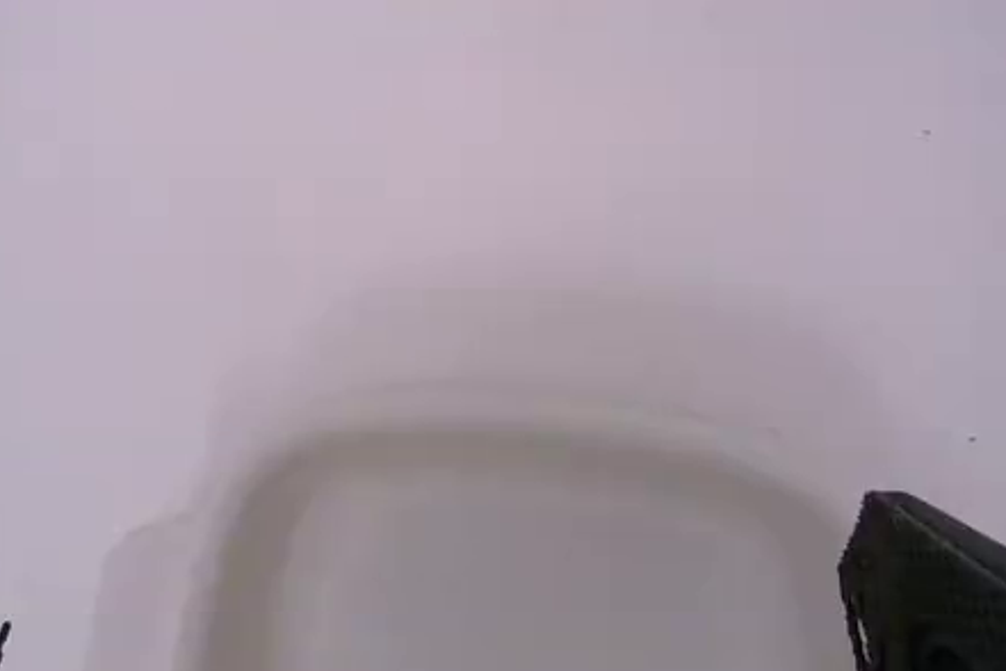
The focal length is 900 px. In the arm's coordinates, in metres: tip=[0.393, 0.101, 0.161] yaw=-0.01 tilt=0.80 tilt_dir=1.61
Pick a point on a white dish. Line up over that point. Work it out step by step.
White dish: pixel (530, 580)
Going straight down, the gripper lands at: (461, 545)
Offset right in the image ≈ 0.021 m
Offset up in the image ≈ -0.010 m
Image right, in the arm's axes = (cos(yaw), sin(yaw)) = (cos(-0.01), sin(-0.01)) = (1.000, -0.010)
Image up, in the arm's axes = (-sin(yaw), cos(yaw)) = (0.010, 1.000)
Move = offset right · image right + offset up · image up = 0.021 · (1.000, -0.010) + (-0.010) · (0.010, 1.000) = (0.021, -0.010) m
Target = tip + move = (0.393, 0.101) + (0.021, -0.010) = (0.414, 0.091) m
Length of the move = √(0.021² + (-0.010)²) = 0.023 m
Lined up to begin with (within 0.02 m)? 0.023 ≥ 0.02, so no
